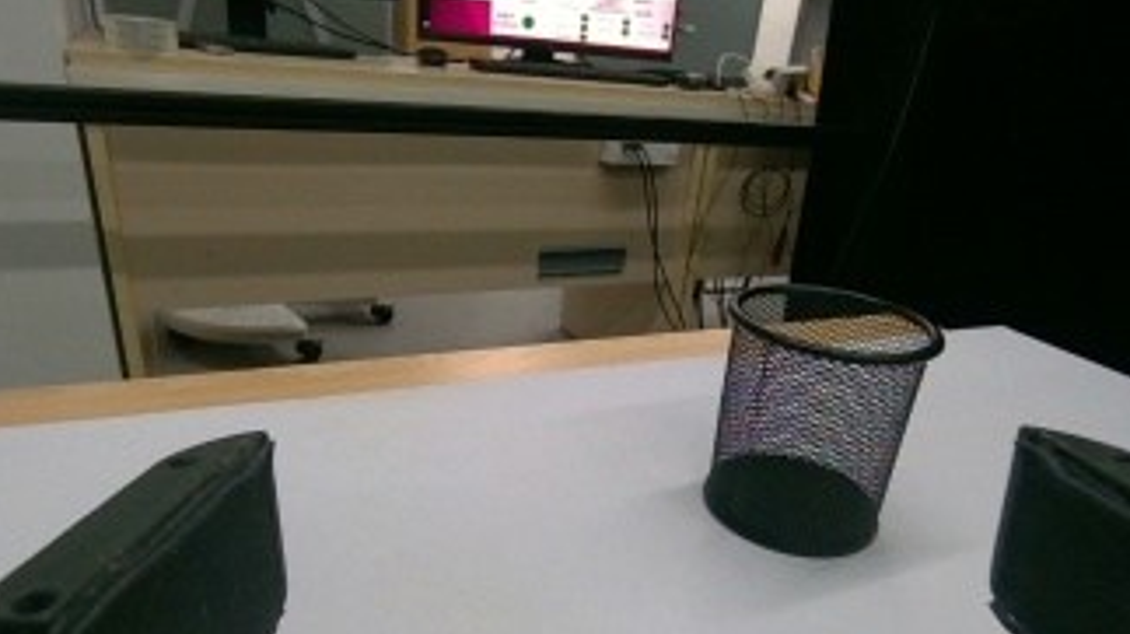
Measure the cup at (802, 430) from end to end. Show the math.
Physical size ≈ 12.4 cm
Opposite edges: (764, 545), (848, 293)
Apparent size = sqrt((848 - 764)^2 + (545 - 293)^2) = 266 px
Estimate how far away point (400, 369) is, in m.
0.515
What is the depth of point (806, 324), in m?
0.353
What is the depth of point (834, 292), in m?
0.356
